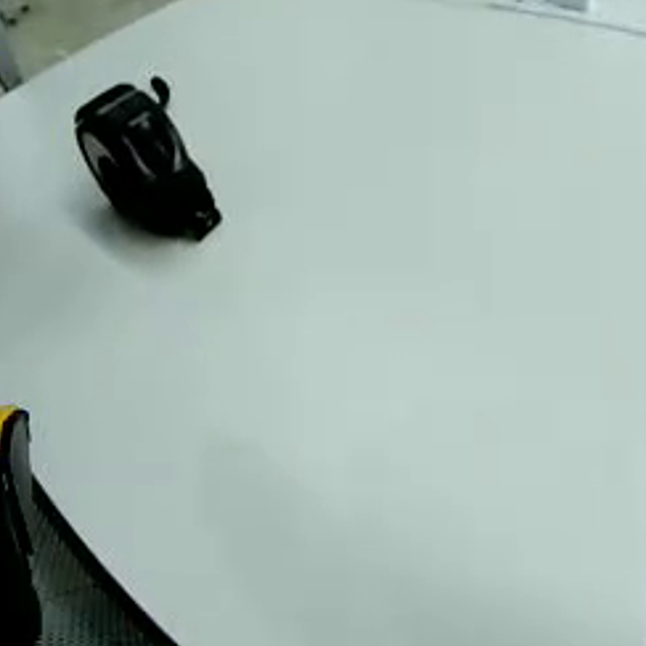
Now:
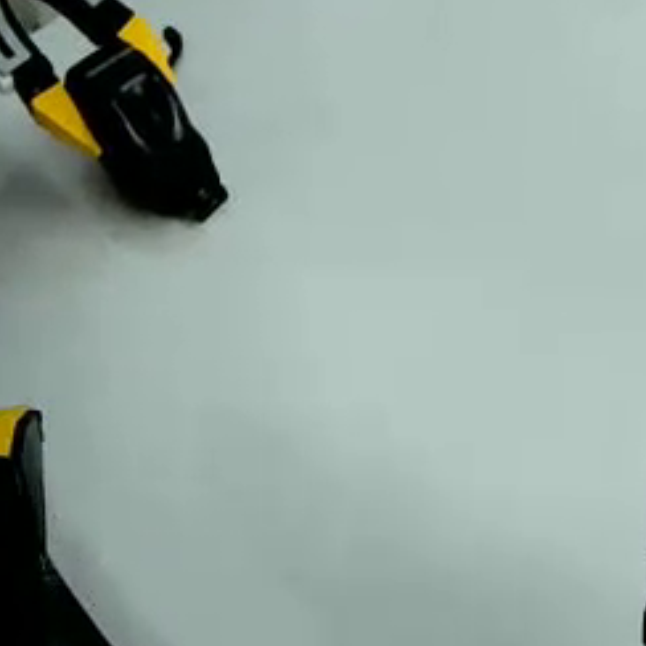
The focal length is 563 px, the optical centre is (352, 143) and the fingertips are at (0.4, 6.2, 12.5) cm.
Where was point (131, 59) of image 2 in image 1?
[136, 99]
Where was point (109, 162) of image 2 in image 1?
[111, 190]
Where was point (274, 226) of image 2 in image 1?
[264, 246]
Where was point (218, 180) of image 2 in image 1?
[213, 204]
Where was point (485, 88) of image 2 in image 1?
[447, 122]
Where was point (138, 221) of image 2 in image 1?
[140, 242]
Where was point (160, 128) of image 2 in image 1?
[163, 158]
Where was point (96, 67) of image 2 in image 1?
[105, 105]
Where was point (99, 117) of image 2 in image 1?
[109, 149]
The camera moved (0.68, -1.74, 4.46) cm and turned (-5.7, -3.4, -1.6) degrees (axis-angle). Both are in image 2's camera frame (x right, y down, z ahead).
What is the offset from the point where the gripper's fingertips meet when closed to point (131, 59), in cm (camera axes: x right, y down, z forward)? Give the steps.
Match in image 1: (136, 99)
Lens distortion: large, but it mostly cancels out here
Corrected for the turn = (136, 99) rotated by (5.7, 3.4, 1.6) degrees = (173, 38)
Shift in x = 173 - 131 = 42 px
Pixels from centre = 173 - 352 = -179 px
Depth = (focal length * move right - pixels from centre * move ahead) / shift = (563 * 0.68 - (-179) * 4.46) / 42 = (382.84 - (-798.34)) / 42 = 1181.18 / 42 = 28.1 cm
Right of the camera ≈ -11.8 cm
Down from the camera ≈ -4.5 cm
Offset = (right, down, depth) - fingertips = (-11.8, -4.5, 28.1) - (0.4, 6.2, 12.5) = (-12.2, -10.7, 15.6) cm
Between the fingers? no
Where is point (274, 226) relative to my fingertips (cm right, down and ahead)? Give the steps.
Match in image 1: (264, 246)
Lens distortion: small
Corrected for the turn = (264, 246) rotated by (5.7, 3.4, 1.6) degrees = (297, 186)
Shift in y = 186 - 226 = -40 px
Pixels from centre = 186 - 143 = 43 px
Depth = (focal length * move down - pixels from centre * move ahead) / shift = (563 * (-1.74) - 43 * 4.46) / (-40) = (-979.62 - 191.78) / (-40) = -1171.4 / (-40) = 29.3 cm
Right of the camera = (x - centre x) * depth / focal length = (274 - 352) * 29.3 / 563 = -4.1 cm
Down from the camera = (y - centre y) * depth / focal length = (226 - 143) * 29.3 / 563 = 4.3 cm
Offset = (right, down, depth) - fingertips = (-4.1, 4.3, 29.3) - (0.4, 6.2, 12.5) = (-4.5, -1.9, 16.8) cm
Between the fingers? no
